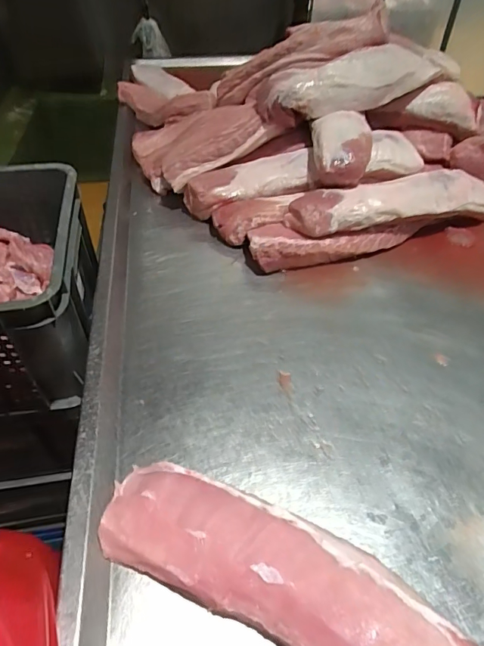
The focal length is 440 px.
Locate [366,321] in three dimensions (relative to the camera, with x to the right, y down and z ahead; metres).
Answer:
(0.222, -0.003, 0.783)

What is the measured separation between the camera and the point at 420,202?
90.4 centimetres

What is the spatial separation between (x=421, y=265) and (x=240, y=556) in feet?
2.261

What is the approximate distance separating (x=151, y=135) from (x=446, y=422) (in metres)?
0.994

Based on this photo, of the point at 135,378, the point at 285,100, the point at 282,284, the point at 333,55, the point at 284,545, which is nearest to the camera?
the point at 284,545

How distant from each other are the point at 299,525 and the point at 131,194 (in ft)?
2.896

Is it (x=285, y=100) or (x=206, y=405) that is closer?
(x=206, y=405)

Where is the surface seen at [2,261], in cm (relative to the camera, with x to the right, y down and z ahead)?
(-42.8, -11.0, 78.4)

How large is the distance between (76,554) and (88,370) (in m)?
0.255

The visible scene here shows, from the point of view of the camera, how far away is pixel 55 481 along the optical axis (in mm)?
915

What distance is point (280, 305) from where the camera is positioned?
80.7 centimetres

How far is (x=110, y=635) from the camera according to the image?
45.4cm

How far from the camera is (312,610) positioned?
429 millimetres

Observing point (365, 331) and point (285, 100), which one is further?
point (285, 100)

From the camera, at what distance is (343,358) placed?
721 millimetres

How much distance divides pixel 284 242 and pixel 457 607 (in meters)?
0.618

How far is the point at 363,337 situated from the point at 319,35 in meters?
0.777

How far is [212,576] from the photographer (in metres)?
0.455

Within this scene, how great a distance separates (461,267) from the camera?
906 millimetres

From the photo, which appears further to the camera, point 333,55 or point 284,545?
point 333,55

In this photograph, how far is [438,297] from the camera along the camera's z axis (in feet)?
2.770

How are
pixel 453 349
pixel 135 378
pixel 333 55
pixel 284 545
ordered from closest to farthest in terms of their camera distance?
pixel 284 545, pixel 135 378, pixel 453 349, pixel 333 55

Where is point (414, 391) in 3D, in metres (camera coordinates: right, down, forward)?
(0.266, 0.106, 0.678)
